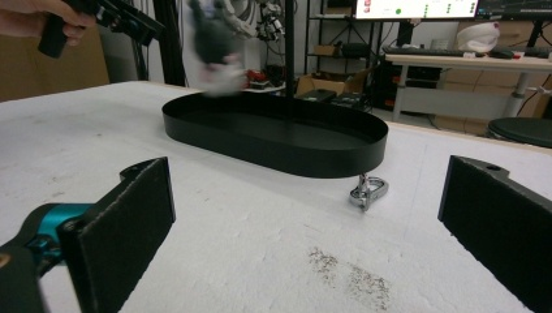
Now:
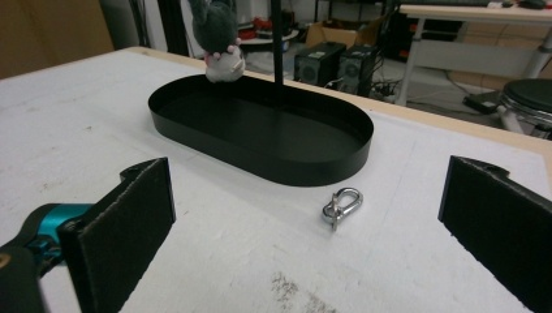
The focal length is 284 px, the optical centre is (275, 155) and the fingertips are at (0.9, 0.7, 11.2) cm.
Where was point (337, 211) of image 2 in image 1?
[366, 192]
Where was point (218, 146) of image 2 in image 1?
[234, 145]
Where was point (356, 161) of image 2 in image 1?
[375, 153]
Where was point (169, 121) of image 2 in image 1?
[184, 123]
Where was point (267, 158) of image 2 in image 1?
[288, 149]
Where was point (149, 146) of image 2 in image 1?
[162, 148]
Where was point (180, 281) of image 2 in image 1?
[207, 256]
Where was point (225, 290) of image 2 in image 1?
[259, 263]
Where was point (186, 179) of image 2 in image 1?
[204, 173]
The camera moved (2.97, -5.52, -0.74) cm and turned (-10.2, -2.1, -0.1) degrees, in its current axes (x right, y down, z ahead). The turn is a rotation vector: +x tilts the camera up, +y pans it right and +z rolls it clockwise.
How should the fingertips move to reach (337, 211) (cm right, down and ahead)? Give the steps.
Same point in image 1: (366, 192)
Lens distortion: small
With the camera's turn undone = (366, 192) rotated by (10.2, 2.1, 0.1) degrees = (377, 142)
Shift in y = 142 - 211 = -69 px
Pixels from centre = 142 - 155 = -13 px
Depth = (focal length · move down - pixels from centre · move ahead) / shift = (284 · (-5.52) - (-13) · (-0.74)) / (-69) = (-1567.68 - 9.62) / (-69) = -1577.3 / (-69) = 22.9 cm
Right of the camera = (x - centre x) · depth / focal length = (337 - 275) · 22.9 / 284 = 5.0 cm
Down from the camera = (y - centre y) · depth / focal length = (211 - 155) · 22.9 / 284 = 4.5 cm
Offset = (right, down, depth) - fingertips = (5.0, 4.5, 22.9) - (0.9, 0.7, 11.2) = (4.1, 3.8, 11.7) cm
Between the fingers? no
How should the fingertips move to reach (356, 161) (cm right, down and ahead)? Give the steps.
Same point in image 1: (375, 153)
Lens distortion: small
With the camera's turn undone = (375, 153) rotated by (10.2, 2.1, 0.1) degrees = (389, 102)
Shift in y = 102 - 161 = -59 px
Pixels from centre = 102 - 155 = -53 px
Depth = (focal length · move down - pixels from centre · move ahead) / shift = (284 · (-5.52) - (-53) · (-0.74)) / (-59) = (-1567.68 - 39.22) / (-59) = -1606.9 / (-59) = 27.2 cm
Right of the camera = (x - centre x) · depth / focal length = (356 - 275) · 27.2 / 284 = 7.8 cm
Down from the camera = (y - centre y) · depth / focal length = (161 - 155) · 27.2 / 284 = 0.6 cm
Offset = (right, down, depth) - fingertips = (7.8, 0.6, 27.2) - (0.9, 0.7, 11.2) = (6.9, -0.1, 16.0) cm
Between the fingers? no
